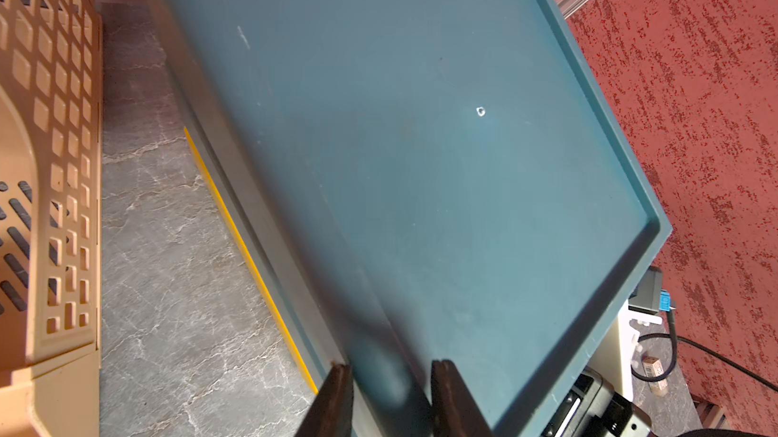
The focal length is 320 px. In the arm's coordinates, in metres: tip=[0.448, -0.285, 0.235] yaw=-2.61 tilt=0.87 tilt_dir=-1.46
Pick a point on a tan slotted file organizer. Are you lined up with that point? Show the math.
Tan slotted file organizer: pixel (21, 23)
Spot straight below the gripper: (392, 376)
Error right in the image: about -0.161 m
Error up in the image: about 0.150 m
Image right, in the arm's axes = (cos(yaw), sin(yaw)) = (cos(-2.61), sin(-2.61)) = (-0.862, -0.507)
Image up, in the arm's axes = (-sin(yaw), cos(yaw)) = (0.507, -0.862)
Move = error right * image right + error up * image up = -0.161 * (-0.862, -0.507) + 0.150 * (0.507, -0.862) = (0.215, -0.048) m
Target = tip + move = (0.448, -0.285) + (0.215, -0.048) = (0.663, -0.333) m
Length of the move = sqrt(0.215^2 + (-0.048)^2) = 0.220 m
Lined up (within 0.02 m)? 0.220 >= 0.02, so no
